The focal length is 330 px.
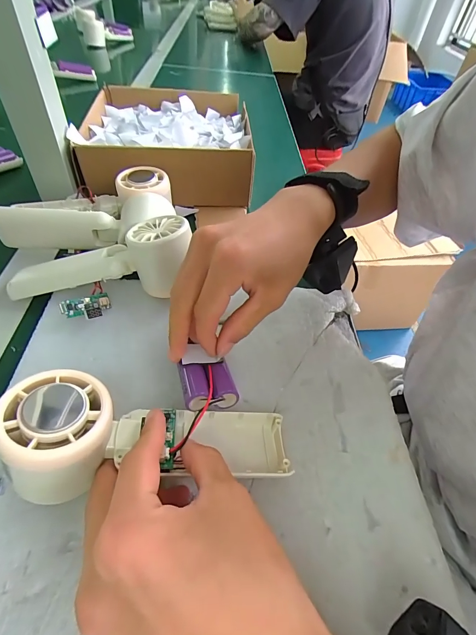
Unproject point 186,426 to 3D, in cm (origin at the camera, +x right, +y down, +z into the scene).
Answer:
(-3.4, 7.2, 22.0)

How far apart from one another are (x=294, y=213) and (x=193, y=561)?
0.201m

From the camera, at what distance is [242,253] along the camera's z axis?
19.5cm

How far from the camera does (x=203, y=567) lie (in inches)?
4.73

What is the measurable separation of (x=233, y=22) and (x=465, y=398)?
5.117ft

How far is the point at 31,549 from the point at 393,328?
1.340 meters

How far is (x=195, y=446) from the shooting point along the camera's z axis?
0.187 metres

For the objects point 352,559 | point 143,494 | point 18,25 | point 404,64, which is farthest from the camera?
point 404,64

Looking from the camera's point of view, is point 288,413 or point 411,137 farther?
point 411,137

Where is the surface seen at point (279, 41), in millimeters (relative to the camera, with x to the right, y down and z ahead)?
(139, -930, 1119)

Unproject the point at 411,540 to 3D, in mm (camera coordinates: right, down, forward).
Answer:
(103, 132, 196)

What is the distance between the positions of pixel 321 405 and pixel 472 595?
0.201 metres

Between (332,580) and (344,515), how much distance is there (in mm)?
33

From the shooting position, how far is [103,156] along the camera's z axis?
36.6 centimetres

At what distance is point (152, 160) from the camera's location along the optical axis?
14.38 inches

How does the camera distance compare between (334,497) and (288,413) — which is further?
(288,413)

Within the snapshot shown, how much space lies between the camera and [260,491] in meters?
0.208

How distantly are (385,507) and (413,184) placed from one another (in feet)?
0.873

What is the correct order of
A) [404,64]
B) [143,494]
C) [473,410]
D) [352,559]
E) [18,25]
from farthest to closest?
[404,64]
[18,25]
[473,410]
[352,559]
[143,494]

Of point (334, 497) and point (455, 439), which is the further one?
point (455, 439)

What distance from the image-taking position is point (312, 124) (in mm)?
1193

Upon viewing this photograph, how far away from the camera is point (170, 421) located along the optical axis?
21.0cm

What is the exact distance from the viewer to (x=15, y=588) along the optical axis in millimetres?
168
